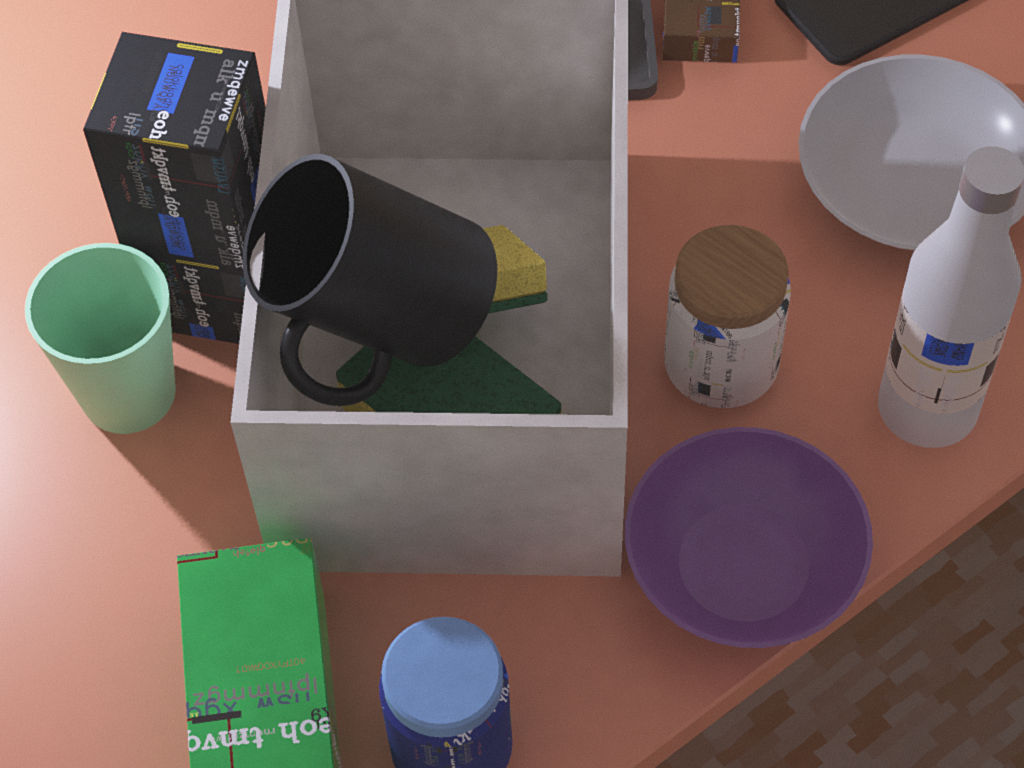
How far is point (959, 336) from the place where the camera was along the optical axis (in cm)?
115.1

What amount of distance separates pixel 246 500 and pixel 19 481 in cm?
13.6

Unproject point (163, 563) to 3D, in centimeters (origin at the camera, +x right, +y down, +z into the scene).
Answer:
(-20.0, 10.3, 122.8)

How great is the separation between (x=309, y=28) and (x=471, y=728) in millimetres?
440

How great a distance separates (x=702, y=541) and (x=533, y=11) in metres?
0.323

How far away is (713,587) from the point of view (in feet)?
3.960

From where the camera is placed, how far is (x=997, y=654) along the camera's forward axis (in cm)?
197.0

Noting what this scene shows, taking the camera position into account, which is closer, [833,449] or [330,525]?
[330,525]

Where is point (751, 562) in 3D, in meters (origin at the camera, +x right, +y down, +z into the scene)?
(0.136, 0.102, 1.215)

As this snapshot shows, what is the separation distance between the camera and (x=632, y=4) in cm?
143.2

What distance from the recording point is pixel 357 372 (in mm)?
1241

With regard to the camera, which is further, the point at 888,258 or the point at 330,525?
the point at 888,258

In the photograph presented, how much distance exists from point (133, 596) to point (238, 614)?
109mm

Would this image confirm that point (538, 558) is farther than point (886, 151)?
No

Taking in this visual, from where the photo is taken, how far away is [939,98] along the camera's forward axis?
4.498 feet

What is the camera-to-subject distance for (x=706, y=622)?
1.186m

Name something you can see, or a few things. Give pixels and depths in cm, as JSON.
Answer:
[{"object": "cup", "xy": [107, 321], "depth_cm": 127.1}, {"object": "mug", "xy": [379, 277], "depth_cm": 109.2}]

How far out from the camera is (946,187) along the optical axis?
1.347 meters
